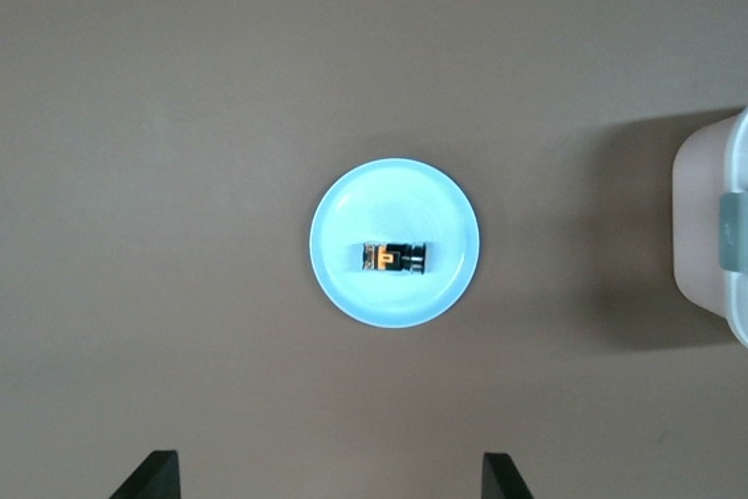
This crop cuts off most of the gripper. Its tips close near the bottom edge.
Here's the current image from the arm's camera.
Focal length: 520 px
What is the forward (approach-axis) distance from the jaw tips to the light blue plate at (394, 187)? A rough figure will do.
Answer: 42 centimeters.
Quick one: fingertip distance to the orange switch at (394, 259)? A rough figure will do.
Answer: 40 centimeters.
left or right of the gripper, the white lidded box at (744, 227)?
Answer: Right.
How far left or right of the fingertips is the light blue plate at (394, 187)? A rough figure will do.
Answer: 4 centimeters right.
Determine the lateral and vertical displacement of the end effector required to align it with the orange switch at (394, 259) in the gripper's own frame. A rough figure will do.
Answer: 4 centimeters right; 6 centimeters up.
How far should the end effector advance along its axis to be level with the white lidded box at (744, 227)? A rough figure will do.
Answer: 26 centimeters.
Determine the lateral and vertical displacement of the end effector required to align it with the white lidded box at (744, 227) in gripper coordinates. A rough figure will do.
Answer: 32 centimeters right; 9 centimeters up.
